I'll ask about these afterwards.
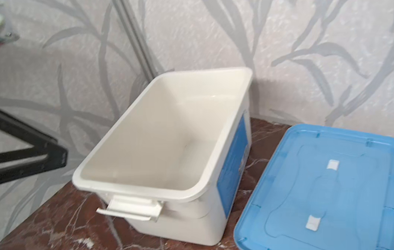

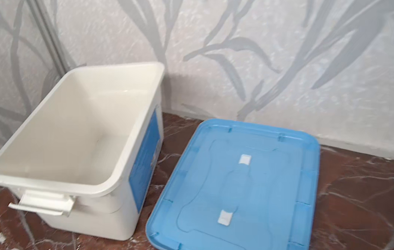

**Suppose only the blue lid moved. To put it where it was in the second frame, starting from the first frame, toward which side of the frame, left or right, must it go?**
left

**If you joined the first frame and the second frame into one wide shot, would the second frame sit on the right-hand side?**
yes

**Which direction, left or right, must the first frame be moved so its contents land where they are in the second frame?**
left

